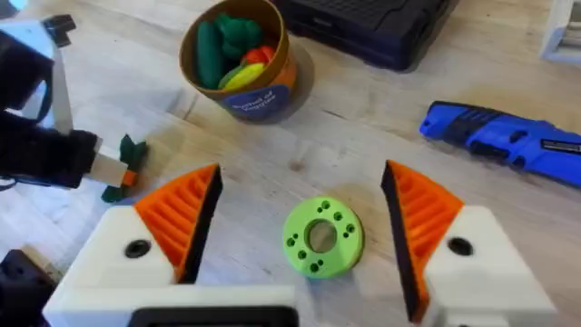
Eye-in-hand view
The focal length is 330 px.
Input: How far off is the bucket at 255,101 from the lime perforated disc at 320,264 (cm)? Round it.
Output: 20 centimetres
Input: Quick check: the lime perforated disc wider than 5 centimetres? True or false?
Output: true
